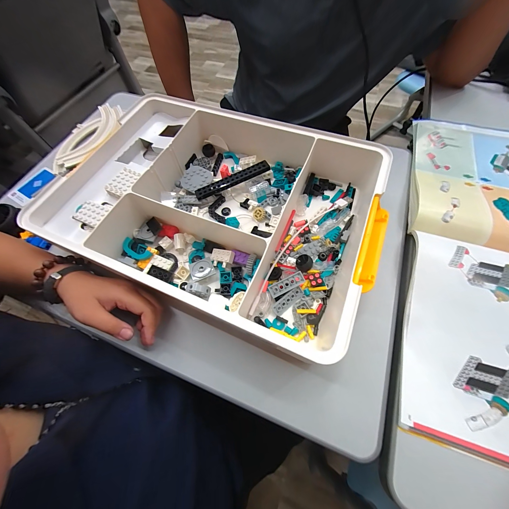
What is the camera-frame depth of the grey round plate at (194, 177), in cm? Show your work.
Edges: (184, 171), (209, 184)
Physical span across the view ≈ 4.7 cm
Span in the image = √((209 − 184)² + (184 − 171)²) = 28 px
Focal length ≈ 220 px
Distance from the camera = focal length × physical span / span in the image = 220 × 4.7 / 28 = 36.9 cm
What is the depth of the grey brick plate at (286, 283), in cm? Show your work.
Edges: (269, 293), (303, 275)
Physical span across the view ≈ 4.9 cm
Span in the image = √((303 − 269)² + (293 − 275)²) = 38 px
Distance from the camera = focal length × physical span / span in the image = 220 × 4.9 / 38 = 28.4 cm
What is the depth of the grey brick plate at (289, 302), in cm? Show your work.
Edges: (273, 313), (301, 288)
Physical span across the view ≈ 4.8 cm
Span in the image = √((301 − 273)² + (313 − 288)²) = 38 px
Distance from the camera = focal length × physical span / span in the image = 220 × 4.8 / 38 = 27.8 cm
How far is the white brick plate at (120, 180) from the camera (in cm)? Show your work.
Edges: (110, 195), (135, 170)
Physical span across the view ≈ 5.0 cm
Span in the image = √((135 − 110)² + (195 − 170)²) = 35 px
Distance from the camera = focal length × physical span / span in the image = 220 × 5.0 / 35 = 31.4 cm
